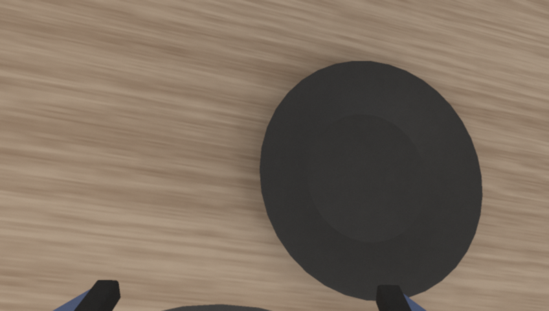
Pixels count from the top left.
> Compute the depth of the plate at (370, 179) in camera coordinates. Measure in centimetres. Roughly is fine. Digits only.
26
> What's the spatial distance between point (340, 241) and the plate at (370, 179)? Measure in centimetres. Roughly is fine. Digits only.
5
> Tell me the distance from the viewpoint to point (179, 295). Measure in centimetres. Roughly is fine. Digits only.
22
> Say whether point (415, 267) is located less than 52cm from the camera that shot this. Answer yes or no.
Yes
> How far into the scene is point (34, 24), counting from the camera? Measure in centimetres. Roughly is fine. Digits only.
23
